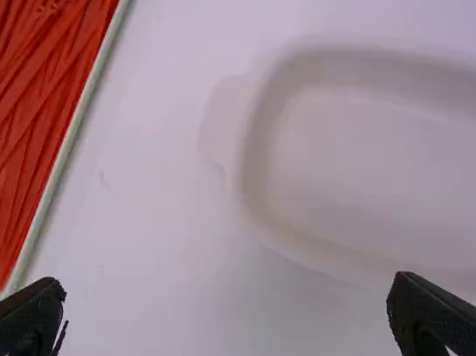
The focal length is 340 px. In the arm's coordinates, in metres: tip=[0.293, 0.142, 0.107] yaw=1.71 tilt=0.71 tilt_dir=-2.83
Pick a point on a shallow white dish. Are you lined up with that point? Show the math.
Shallow white dish: pixel (363, 157)
Going straight down, the gripper lands at: (260, 271)
Gap right in the image ≈ 0.074 m
Gap up in the image ≈ 0.075 m
Image right, in the arm's axes = (cos(yaw), sin(yaw)) = (cos(1.71), sin(1.71)) = (-0.139, 0.990)
Image up, in the arm's axes = (-sin(yaw), cos(yaw)) = (-0.990, -0.139)
Move = gap right × image right + gap up × image up = 0.074 × (-0.139, 0.990) + 0.075 × (-0.990, -0.139) = (-0.085, 0.063) m
New position = tip + move = (0.293, 0.142) + (-0.085, 0.063) = (0.208, 0.205) m
Distance to move = √((-0.085)² + 0.063²) = 0.106 m
Lined up (within 0.02 m)? 0.106 ≥ 0.02, so no
